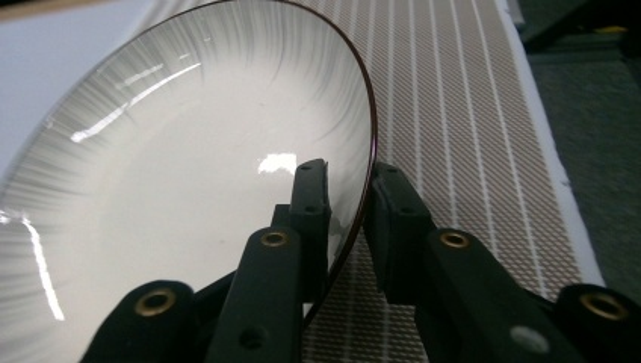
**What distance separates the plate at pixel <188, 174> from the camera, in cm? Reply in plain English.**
The depth of the plate at pixel <188, 174> is 15.9 centimeters.

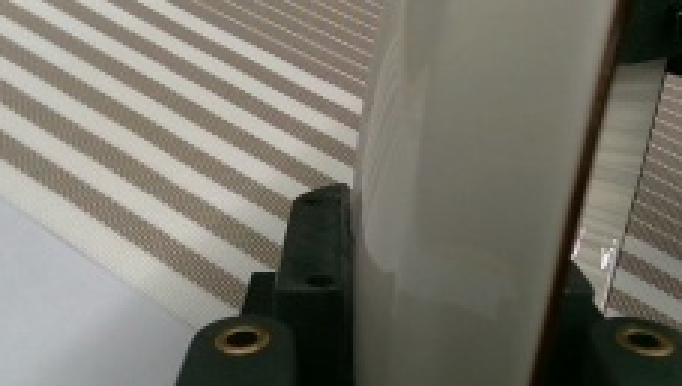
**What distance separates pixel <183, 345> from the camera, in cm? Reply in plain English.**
The depth of pixel <183, 345> is 21.9 centimeters.

